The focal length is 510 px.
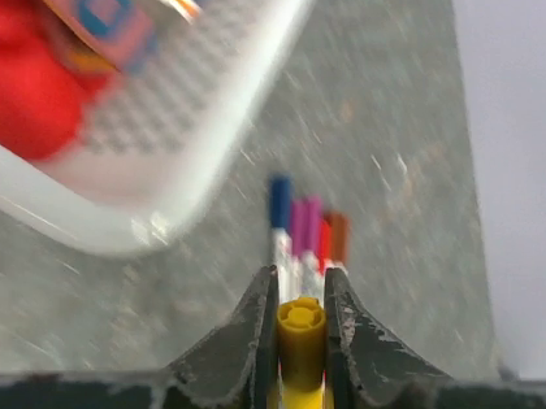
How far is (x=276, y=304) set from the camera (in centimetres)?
11.3

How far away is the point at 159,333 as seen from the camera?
0.913 ft

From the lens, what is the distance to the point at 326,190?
0.397 metres

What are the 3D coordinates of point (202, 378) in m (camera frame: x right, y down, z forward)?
(-0.010, 0.025, 0.074)

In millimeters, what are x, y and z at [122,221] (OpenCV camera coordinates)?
(-44, 5, 152)

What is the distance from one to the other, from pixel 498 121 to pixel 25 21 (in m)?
0.585

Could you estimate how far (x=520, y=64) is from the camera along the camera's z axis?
1.980 feet

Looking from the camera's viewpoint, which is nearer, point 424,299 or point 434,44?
point 424,299

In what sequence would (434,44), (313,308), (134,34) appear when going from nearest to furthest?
(313,308), (134,34), (434,44)

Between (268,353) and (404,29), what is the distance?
495 millimetres

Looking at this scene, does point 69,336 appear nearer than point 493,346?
Yes

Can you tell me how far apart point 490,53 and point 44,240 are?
0.582 m

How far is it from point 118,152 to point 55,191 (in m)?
0.058

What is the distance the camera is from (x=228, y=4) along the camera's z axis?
9.00 inches

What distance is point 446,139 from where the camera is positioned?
56.7 cm

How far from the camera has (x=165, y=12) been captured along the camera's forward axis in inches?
8.01

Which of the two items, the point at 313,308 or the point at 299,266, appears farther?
the point at 299,266

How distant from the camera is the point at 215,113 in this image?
7.32 inches

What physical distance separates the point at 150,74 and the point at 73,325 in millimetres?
123

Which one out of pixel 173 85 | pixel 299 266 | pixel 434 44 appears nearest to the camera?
pixel 173 85

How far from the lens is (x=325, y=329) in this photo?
10.4cm

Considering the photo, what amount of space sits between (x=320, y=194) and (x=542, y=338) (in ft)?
1.429

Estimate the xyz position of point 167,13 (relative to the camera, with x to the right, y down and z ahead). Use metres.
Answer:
(-0.041, -0.075, 0.204)
